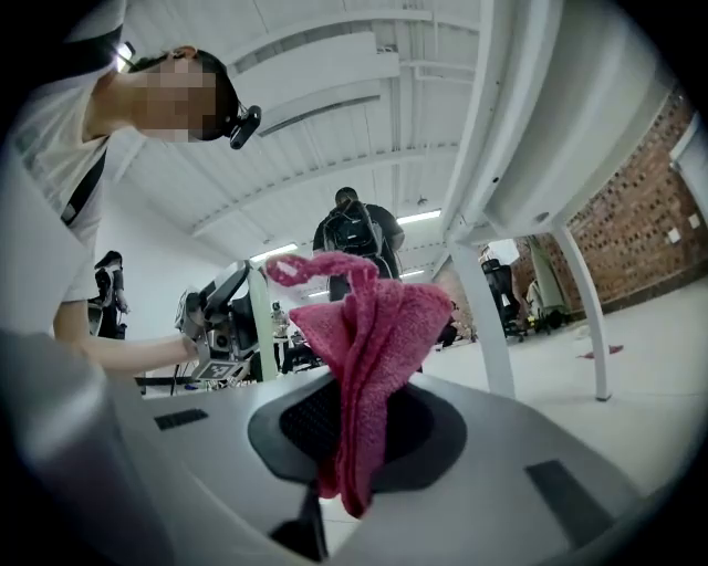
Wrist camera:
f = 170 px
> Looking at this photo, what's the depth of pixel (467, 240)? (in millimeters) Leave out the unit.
422
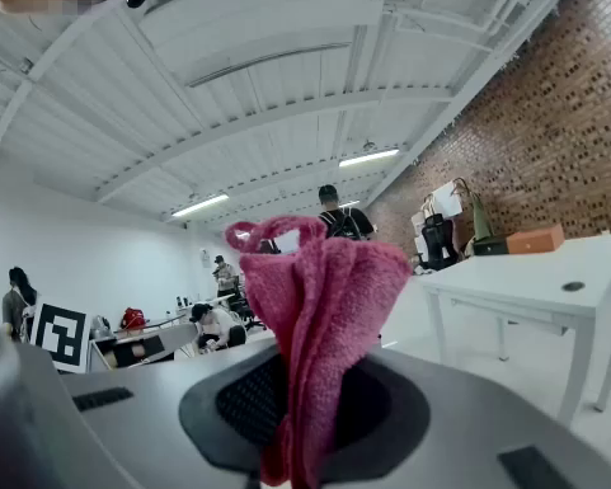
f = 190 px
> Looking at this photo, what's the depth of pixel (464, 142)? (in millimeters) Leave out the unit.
2234
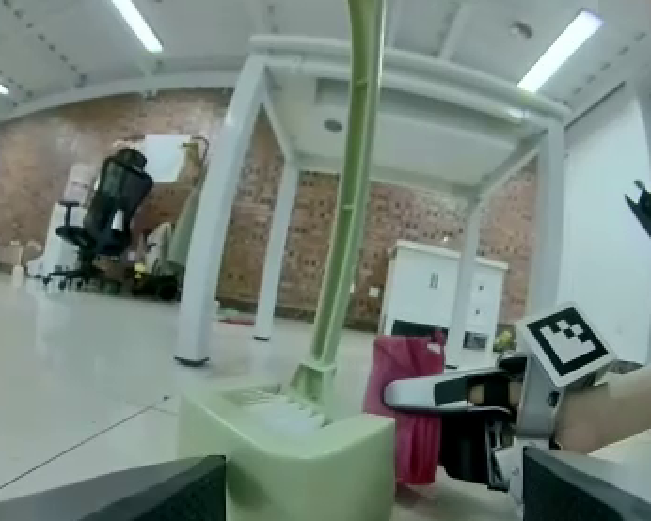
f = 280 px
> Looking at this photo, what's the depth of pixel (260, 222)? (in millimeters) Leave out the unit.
2916
